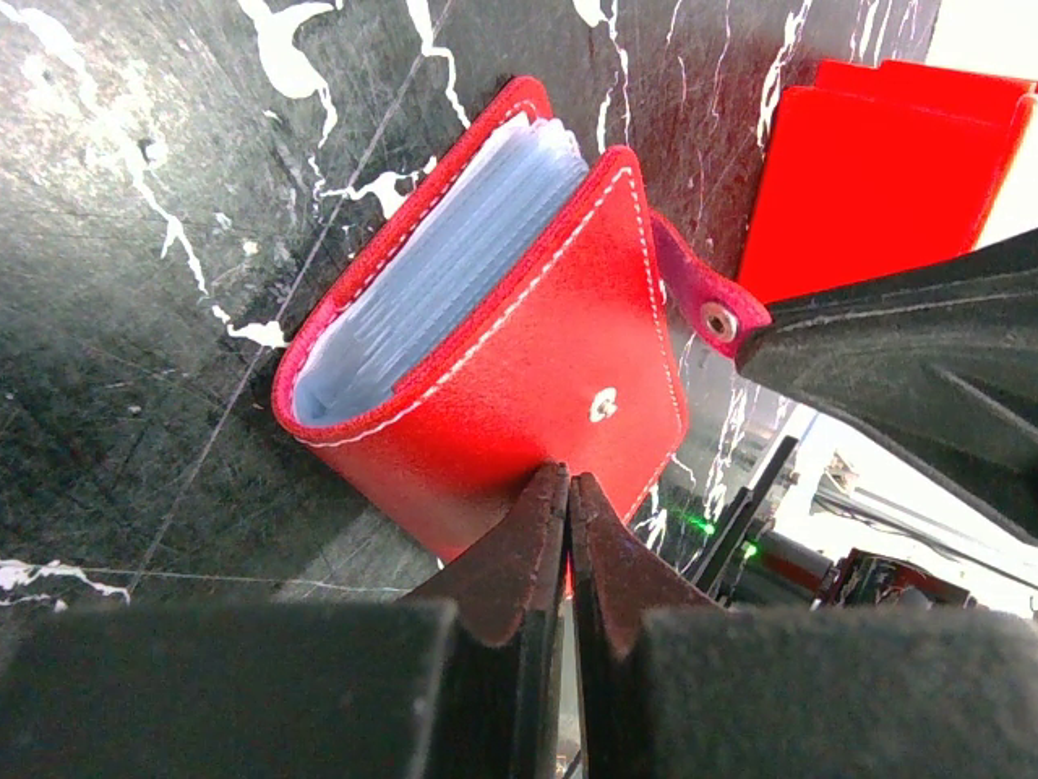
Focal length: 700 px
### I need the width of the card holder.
7.2cm

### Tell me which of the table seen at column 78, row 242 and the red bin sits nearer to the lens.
the table

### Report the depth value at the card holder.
11.1cm

